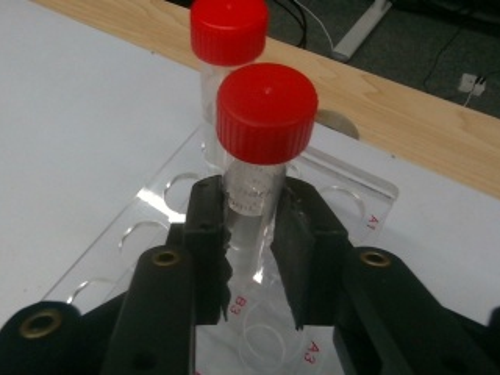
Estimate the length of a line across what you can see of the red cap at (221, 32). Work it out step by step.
True span ≈ 1.9 cm
Edges: (191, 32), (266, 32)
Span in the image = 266 − 191 = 75 px
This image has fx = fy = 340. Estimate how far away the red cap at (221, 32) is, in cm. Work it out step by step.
Depth = focal length × true span ÷ span in the image = 340 × 1.9 ÷ 75 = 8.6 cm
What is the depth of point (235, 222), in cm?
9.2
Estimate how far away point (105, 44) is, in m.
0.290
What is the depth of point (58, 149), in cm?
22.7
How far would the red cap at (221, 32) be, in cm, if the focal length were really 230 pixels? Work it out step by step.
Depth = focal length × true span ÷ span in the image = 230 × 1.9 ÷ 75 = 5.8 cm
